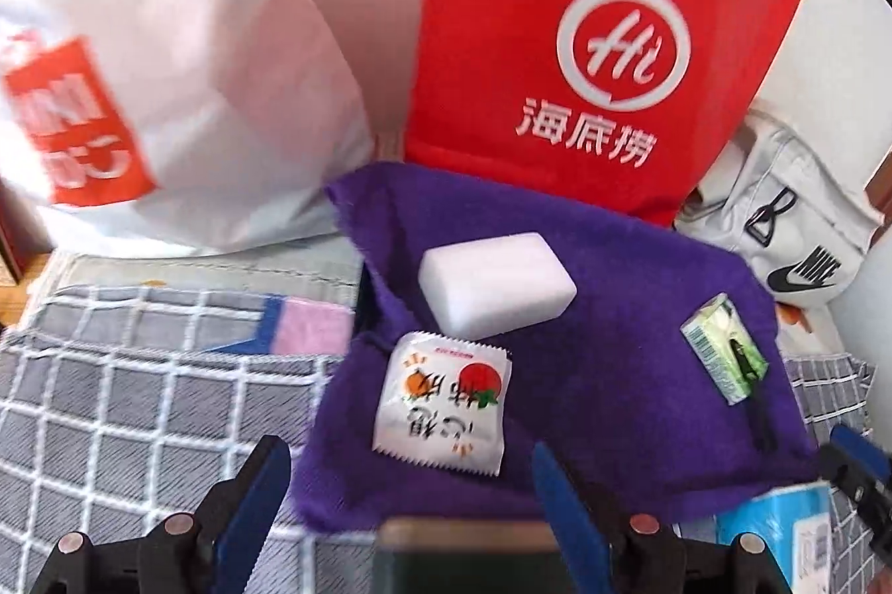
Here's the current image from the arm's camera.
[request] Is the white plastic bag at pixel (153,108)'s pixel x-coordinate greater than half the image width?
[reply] no
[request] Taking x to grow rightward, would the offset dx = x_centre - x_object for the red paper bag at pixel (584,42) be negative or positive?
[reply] negative
